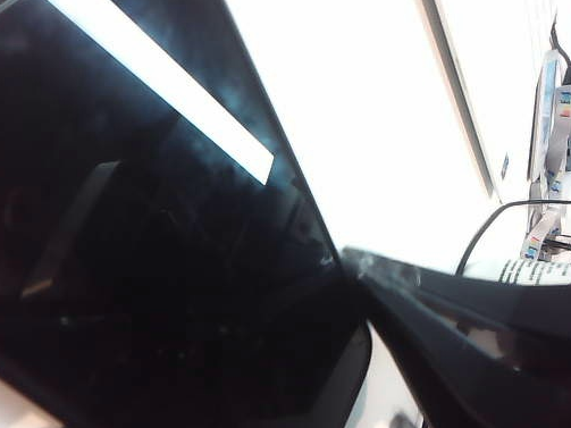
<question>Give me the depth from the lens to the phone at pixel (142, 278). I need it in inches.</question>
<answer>4</answer>
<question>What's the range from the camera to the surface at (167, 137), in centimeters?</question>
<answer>11</answer>
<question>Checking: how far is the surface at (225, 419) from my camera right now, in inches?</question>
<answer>5</answer>
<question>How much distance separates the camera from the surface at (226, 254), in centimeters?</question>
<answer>13</answer>
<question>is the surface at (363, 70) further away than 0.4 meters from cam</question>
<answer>no</answer>
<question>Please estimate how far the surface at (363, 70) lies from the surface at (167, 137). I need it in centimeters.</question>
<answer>10</answer>
